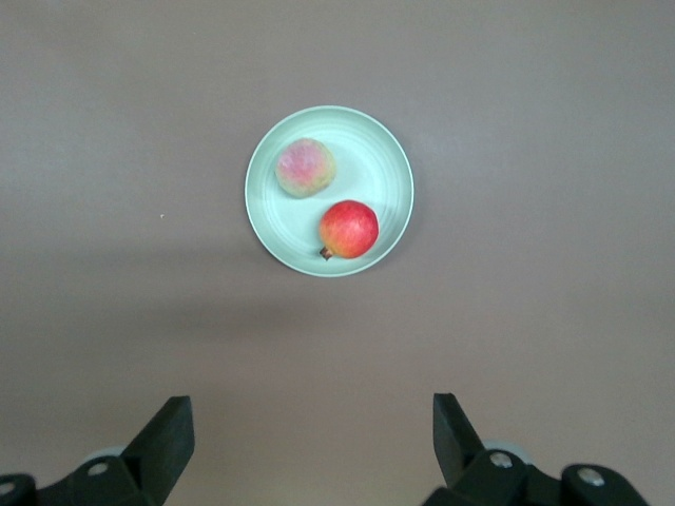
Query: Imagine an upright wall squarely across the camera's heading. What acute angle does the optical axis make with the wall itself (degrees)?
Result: 8
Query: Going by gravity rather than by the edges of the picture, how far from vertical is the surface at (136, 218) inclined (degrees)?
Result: 90
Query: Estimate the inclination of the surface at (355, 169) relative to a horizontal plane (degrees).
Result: 1
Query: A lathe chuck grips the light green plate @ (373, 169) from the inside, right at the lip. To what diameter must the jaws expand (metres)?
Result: 0.21
